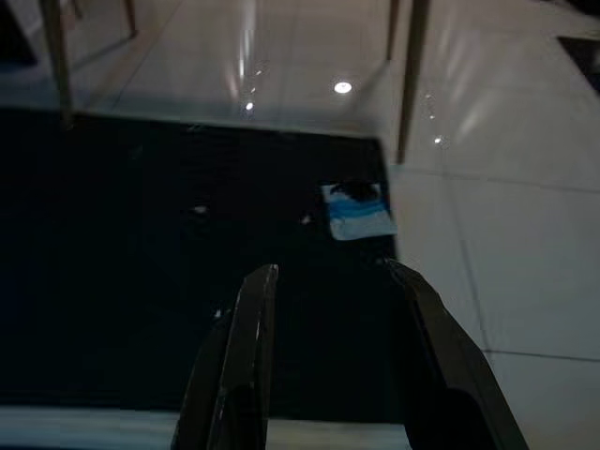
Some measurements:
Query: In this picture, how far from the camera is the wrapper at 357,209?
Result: 40.3 in.
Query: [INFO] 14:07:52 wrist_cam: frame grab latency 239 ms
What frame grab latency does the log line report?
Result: 239 ms
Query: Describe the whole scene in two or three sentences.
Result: Two dark gripper fingers reach over a dark mat lying on a pale, glossy tiled floor. A small white and blue item with a dark patch on top lies near the mat's right edge, and a few tiny light bits are scattered on the mat. Slim furniture legs stand in the background.
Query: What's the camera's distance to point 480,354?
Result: 2.8 in.
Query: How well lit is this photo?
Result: Poorly; it is quite dark.
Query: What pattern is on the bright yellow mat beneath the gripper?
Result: The mat isn't bright yellow; it is very dark, almost black.
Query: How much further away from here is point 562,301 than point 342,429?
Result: 8.0 in.
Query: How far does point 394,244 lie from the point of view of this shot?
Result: 38.3 in.
